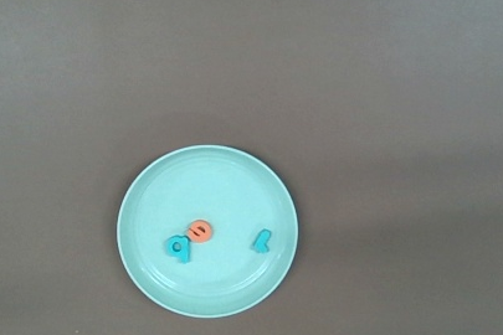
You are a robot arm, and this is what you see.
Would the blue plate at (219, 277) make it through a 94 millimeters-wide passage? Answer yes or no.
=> no
